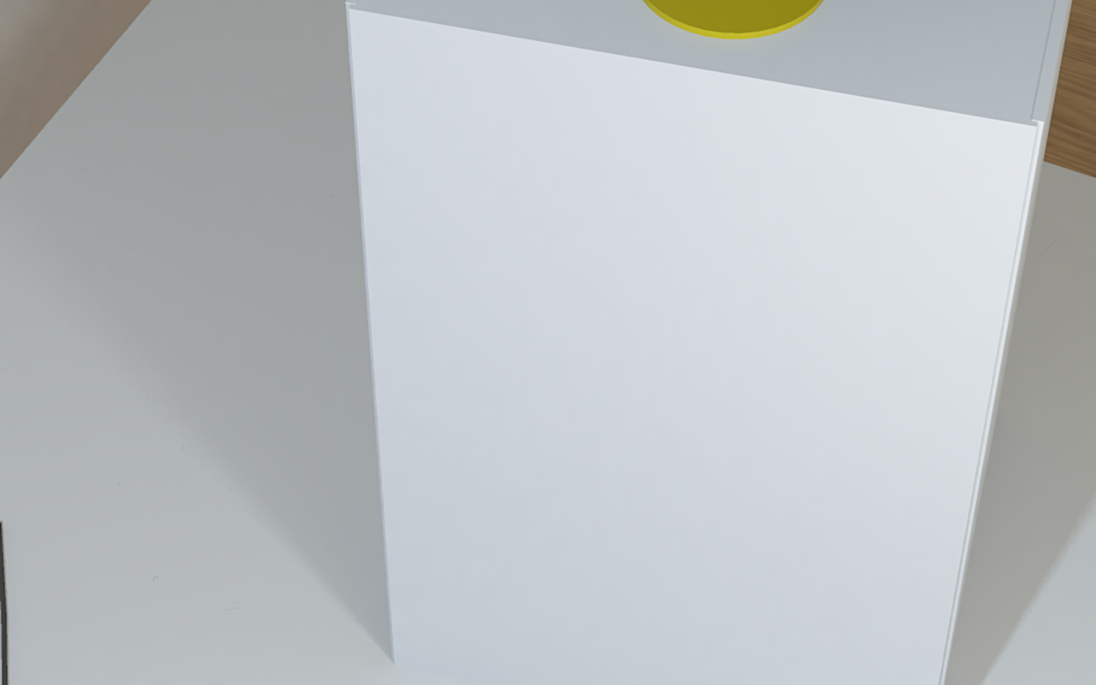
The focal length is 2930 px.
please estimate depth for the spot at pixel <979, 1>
About 1.4 m.
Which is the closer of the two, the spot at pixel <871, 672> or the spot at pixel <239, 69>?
The spot at pixel <871, 672>.
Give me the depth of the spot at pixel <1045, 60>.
About 1.4 m.
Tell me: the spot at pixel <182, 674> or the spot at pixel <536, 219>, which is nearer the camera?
The spot at pixel <536, 219>.
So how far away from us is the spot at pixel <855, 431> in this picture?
About 1.5 m.
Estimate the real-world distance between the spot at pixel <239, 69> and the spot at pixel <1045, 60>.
About 0.9 m.
